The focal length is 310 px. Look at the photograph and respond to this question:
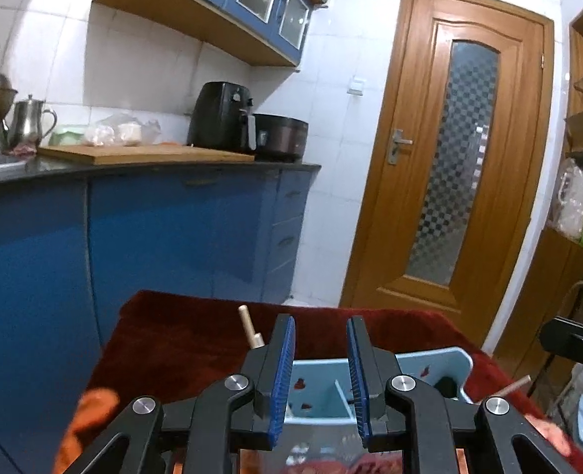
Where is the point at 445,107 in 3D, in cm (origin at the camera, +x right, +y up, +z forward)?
(74.0, 64.8, 128.2)

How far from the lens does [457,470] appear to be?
4.3 cm

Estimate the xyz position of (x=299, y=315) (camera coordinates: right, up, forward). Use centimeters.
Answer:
(1.3, -12.8, 49.8)

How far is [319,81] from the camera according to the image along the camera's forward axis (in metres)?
1.497

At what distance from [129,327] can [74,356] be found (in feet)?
1.077

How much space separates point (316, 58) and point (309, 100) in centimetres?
24.9

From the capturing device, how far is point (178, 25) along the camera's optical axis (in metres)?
0.983

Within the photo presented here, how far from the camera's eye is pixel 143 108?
107.3 centimetres

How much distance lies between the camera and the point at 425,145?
136.3 centimetres

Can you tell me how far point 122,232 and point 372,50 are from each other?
144.1 cm

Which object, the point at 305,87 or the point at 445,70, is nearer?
the point at 445,70

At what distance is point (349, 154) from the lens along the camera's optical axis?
4.987 ft

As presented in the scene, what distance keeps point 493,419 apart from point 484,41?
174.4 cm

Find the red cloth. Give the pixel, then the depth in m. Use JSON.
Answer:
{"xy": [191, 342], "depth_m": 0.380}

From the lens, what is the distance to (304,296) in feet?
5.854

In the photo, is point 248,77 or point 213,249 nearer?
point 213,249

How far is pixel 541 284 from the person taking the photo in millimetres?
970

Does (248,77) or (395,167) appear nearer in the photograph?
(395,167)

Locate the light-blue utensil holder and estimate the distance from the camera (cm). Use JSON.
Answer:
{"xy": [455, 364], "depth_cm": 24.6}
